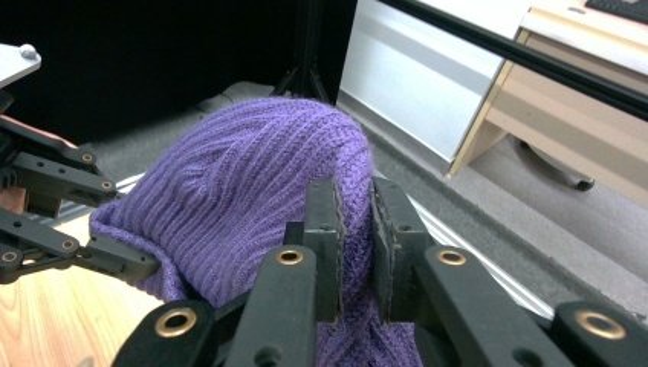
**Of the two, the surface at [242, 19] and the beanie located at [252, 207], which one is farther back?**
the surface at [242, 19]

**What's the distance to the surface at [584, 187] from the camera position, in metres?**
1.52 m

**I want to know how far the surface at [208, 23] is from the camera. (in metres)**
1.42 m

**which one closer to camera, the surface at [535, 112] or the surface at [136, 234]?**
the surface at [136, 234]

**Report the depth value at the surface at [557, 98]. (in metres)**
1.07 m

